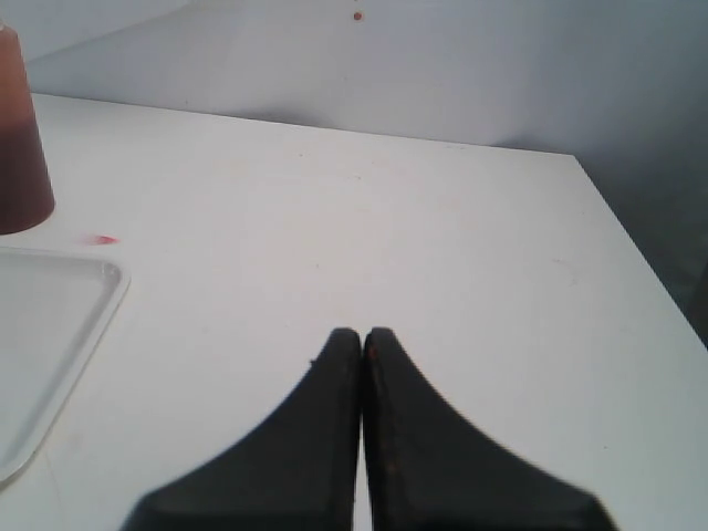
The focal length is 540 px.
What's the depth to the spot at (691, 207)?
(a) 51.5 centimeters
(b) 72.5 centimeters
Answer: b
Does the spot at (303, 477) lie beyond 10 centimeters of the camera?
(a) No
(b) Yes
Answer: a
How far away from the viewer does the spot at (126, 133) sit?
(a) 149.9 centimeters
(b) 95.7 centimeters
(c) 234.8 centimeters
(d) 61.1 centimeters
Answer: d
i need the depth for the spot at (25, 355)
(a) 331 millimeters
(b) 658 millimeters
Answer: a
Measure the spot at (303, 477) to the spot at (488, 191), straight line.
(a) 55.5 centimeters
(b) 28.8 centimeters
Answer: a
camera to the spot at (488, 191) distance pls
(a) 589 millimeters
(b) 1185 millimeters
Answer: a
